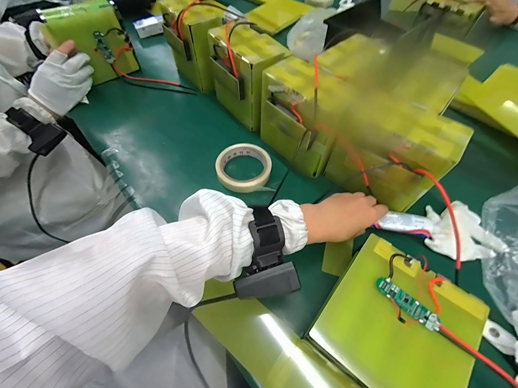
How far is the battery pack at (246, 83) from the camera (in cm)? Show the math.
Edges: (252, 25), (252, 131)
Actual size ≈ 21.1 cm
Apparent size = 131 - 25 = 106 px
Focal length ≈ 240 px
Distance = focal length * actual size / apparent size = 240 * 21.1 / 106 = 47.8 cm
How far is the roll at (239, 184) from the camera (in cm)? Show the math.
Edges: (214, 167), (272, 167)
Actual size ≈ 10.4 cm
Apparent size = 272 - 214 = 58 px
Distance = focal length * actual size / apparent size = 240 * 10.4 / 58 = 43.0 cm
